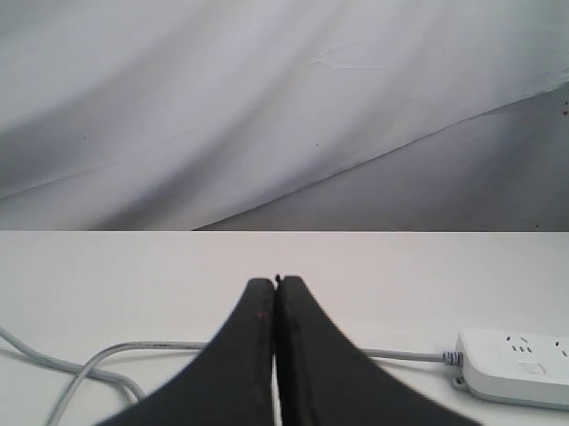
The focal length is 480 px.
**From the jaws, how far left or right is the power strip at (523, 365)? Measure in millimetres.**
Estimate: 209 millimeters to the right.

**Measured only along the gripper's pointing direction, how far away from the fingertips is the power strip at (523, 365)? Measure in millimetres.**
Roughly 228 millimeters.

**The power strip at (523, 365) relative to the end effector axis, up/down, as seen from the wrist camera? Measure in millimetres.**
Go 195 millimeters down.

